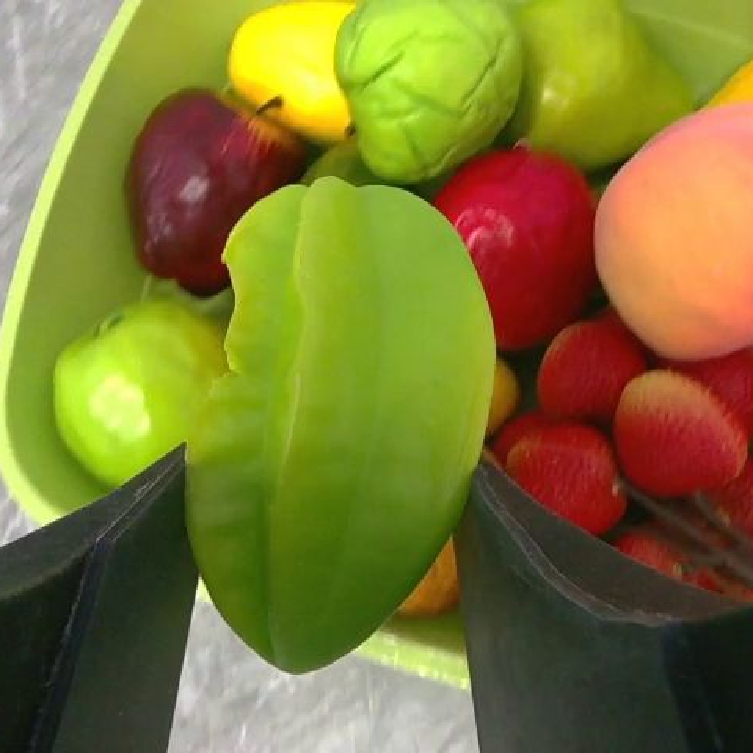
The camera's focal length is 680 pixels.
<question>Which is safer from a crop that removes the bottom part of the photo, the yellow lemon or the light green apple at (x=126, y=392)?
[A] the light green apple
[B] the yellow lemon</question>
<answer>[B]</answer>
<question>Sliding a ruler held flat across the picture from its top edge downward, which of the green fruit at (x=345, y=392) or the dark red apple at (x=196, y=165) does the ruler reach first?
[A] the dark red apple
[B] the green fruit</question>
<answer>[A]</answer>
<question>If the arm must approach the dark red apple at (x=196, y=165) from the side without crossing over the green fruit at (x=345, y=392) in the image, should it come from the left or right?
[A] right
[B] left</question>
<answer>[B]</answer>
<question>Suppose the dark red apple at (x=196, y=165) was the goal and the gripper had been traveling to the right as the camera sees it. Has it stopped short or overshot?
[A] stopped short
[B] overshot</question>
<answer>[B]</answer>
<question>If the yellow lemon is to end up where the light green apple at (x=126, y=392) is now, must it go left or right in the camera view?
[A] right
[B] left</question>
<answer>[B]</answer>
